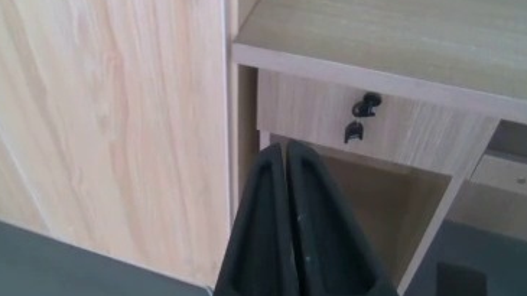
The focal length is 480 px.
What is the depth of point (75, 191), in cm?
81.7
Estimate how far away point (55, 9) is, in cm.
55.9
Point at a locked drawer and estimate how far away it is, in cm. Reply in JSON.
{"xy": [428, 136], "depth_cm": 53.7}
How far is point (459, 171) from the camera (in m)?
0.557
